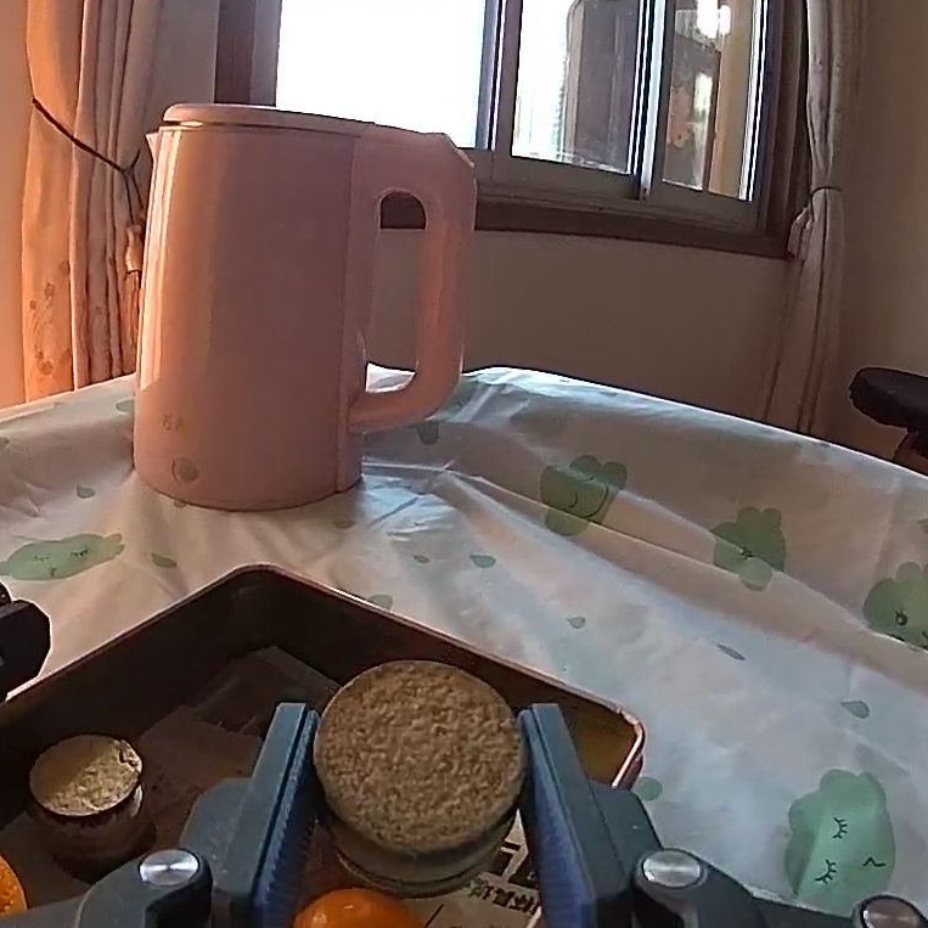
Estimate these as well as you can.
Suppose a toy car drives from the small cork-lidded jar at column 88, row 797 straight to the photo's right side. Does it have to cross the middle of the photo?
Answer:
Yes.
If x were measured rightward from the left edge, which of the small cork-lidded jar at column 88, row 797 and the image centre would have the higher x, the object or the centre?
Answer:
The centre.
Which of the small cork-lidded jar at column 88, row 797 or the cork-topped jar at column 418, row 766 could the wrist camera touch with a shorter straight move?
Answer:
The cork-topped jar.
